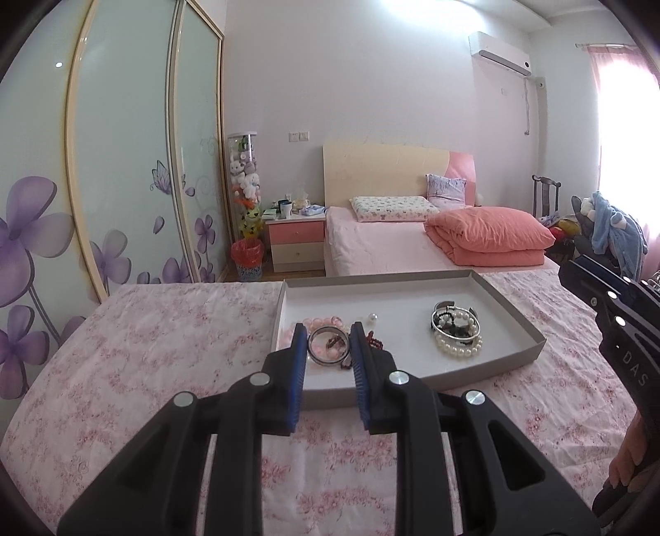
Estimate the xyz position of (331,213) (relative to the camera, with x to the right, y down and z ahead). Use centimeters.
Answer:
(2.2, -43.1, 194.9)

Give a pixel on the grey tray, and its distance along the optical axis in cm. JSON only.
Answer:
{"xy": [511, 325], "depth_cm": 28.6}

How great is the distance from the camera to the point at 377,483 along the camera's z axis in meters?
0.142

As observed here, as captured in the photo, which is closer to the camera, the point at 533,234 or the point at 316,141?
the point at 533,234

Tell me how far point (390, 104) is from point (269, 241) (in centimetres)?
161.9

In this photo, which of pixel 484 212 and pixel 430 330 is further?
pixel 484 212

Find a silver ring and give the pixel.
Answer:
[329, 345]

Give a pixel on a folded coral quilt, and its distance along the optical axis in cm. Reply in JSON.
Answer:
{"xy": [490, 239], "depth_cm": 105.3}

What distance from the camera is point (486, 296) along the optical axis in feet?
1.146

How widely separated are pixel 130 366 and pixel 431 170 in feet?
7.861

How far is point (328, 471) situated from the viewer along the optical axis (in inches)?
6.10

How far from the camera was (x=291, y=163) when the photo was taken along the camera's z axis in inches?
79.96

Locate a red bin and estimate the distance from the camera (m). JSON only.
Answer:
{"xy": [248, 259], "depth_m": 1.876}

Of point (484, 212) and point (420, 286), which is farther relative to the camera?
point (484, 212)

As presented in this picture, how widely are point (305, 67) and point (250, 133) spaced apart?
0.780 meters

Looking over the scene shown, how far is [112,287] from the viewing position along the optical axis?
0.730 meters

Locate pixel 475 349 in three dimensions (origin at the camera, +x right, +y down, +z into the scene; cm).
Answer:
(17.5, 9.6, 25.7)

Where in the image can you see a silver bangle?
(456,328)

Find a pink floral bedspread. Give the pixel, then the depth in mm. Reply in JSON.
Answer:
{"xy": [164, 330], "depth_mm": 311}

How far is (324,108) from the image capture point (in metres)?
1.845

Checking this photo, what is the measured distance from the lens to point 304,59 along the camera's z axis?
5.351 ft

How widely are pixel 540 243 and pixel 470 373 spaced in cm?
134.2

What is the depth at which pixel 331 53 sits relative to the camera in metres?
1.617
